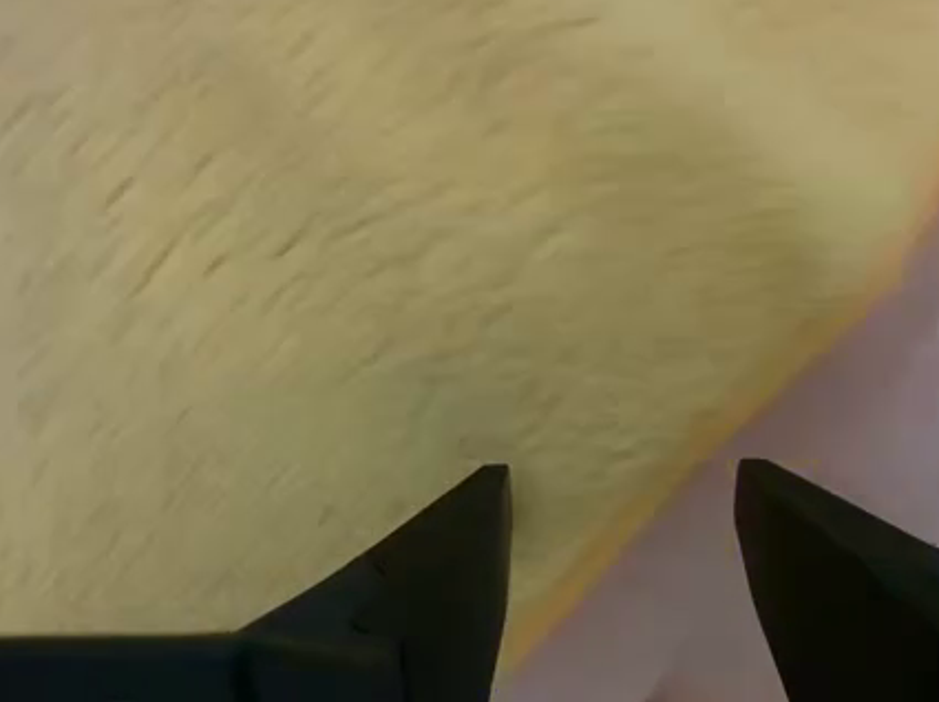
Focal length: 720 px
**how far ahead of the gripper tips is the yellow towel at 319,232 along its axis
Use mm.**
7mm

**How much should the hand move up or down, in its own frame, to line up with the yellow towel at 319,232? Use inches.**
Up 1.5in

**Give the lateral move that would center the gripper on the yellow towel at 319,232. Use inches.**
Left 1.7in

